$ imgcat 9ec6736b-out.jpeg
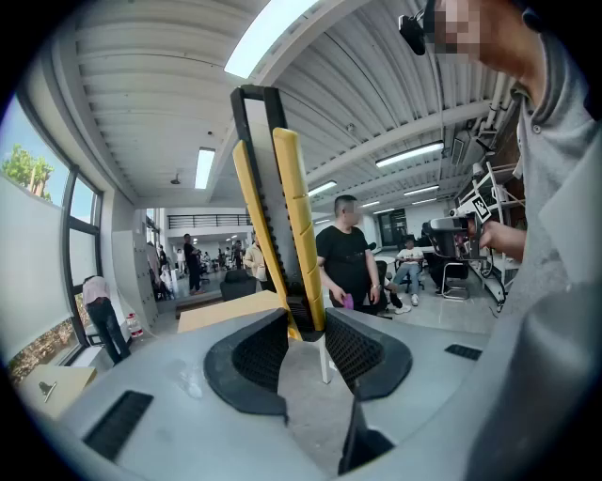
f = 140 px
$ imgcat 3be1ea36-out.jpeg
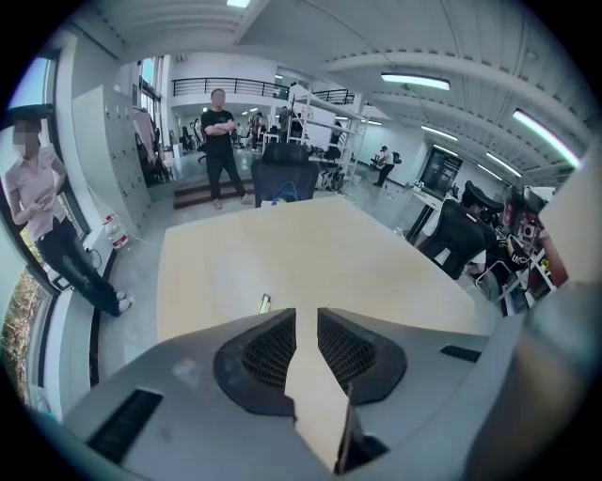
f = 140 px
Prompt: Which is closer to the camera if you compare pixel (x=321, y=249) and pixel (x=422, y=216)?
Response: pixel (x=321, y=249)

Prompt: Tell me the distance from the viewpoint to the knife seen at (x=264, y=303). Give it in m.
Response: 0.36

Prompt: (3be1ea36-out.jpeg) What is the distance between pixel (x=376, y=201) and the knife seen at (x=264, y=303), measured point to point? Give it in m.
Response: 3.84

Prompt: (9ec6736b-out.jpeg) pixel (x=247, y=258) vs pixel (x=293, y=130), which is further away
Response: pixel (x=247, y=258)

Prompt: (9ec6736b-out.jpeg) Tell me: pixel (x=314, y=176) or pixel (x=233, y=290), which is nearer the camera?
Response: pixel (x=233, y=290)

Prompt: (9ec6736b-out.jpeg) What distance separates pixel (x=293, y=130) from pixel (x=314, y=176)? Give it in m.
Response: 1.44

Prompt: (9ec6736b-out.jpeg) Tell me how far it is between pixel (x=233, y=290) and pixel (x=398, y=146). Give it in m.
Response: 3.81

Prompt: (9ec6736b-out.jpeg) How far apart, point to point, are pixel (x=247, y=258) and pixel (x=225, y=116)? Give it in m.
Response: 2.11

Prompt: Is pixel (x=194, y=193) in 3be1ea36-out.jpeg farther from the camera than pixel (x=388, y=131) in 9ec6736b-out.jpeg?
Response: Yep

